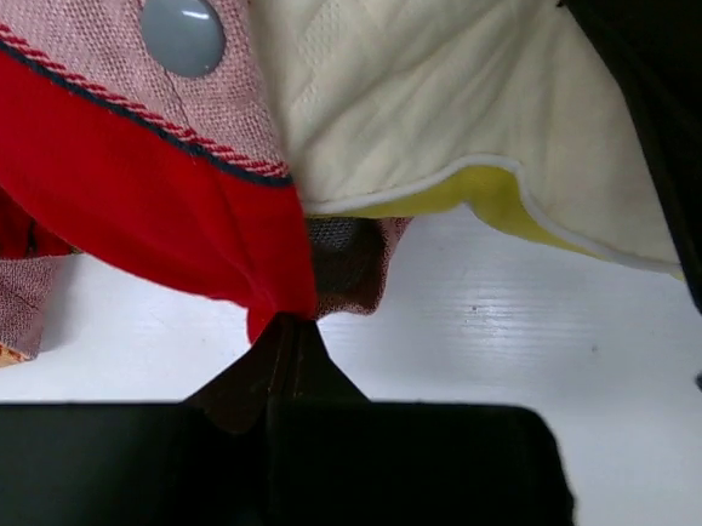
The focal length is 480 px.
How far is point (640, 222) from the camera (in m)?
0.111
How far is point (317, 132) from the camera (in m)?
0.105
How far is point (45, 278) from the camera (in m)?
0.218
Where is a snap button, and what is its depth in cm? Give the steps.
Pixel: (183, 34)
Opposite edges: (142, 32), (223, 32)
Apparent size = 223 - 142 = 81 px
Physical size ≈ 1.5 cm
Depth = focal length * physical size / apparent size = 480 * 1.5 / 81 = 8.9 cm
